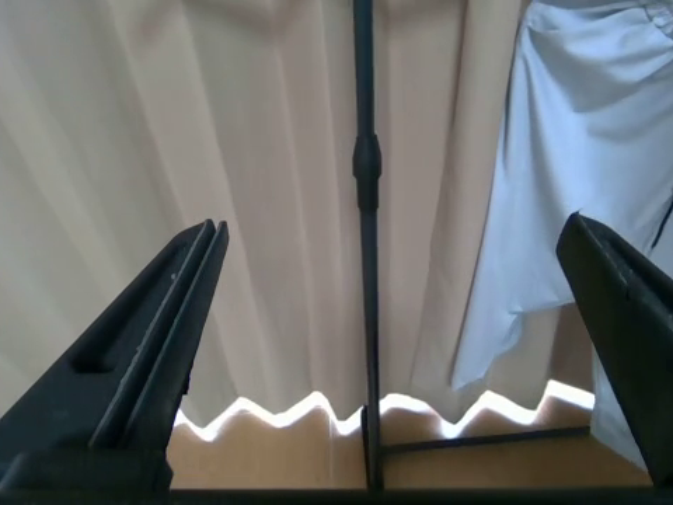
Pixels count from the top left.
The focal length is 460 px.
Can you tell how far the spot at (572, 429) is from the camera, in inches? 43.6
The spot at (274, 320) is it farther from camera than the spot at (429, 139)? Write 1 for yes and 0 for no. 1
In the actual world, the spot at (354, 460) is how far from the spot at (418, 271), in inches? 20.4
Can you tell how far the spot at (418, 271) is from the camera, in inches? 37.2
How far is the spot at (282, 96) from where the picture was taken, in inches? 27.6
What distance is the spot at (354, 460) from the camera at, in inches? 44.1
